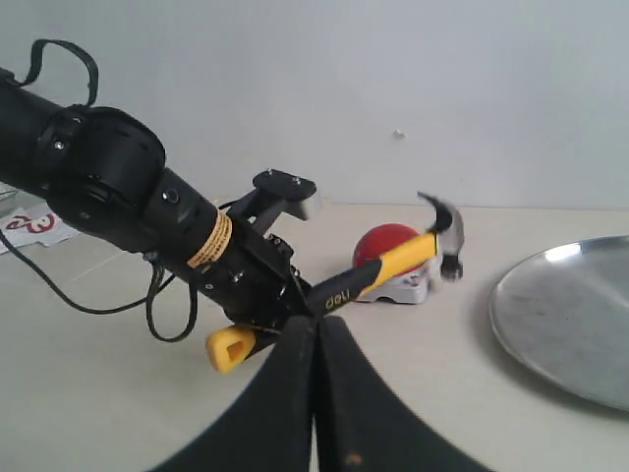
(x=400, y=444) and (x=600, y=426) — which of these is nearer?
(x=400, y=444)

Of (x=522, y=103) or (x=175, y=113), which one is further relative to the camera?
(x=175, y=113)

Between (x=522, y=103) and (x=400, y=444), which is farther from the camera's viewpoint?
(x=522, y=103)

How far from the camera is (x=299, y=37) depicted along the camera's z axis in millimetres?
748

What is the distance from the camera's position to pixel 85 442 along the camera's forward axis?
46.8 cm

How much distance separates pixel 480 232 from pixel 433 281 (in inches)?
5.14

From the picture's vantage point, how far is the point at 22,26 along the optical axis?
1045 millimetres

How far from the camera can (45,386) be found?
576 millimetres

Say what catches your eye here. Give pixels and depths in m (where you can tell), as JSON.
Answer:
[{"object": "hammer", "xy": [389, 267], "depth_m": 0.457}, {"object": "red button", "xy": [383, 243]}]

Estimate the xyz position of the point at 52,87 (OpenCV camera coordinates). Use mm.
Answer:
(-585, -293, 1098)

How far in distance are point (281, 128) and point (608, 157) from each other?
496 millimetres

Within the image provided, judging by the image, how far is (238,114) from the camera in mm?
888

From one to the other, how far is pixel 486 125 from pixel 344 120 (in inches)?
8.70

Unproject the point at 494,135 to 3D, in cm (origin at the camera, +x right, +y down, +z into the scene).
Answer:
(24.8, -11.3, 66.7)

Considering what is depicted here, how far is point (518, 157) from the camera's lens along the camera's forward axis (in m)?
0.665

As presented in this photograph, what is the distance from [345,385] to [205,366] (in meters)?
0.486

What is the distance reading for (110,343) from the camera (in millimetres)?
631

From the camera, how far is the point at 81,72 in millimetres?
1029
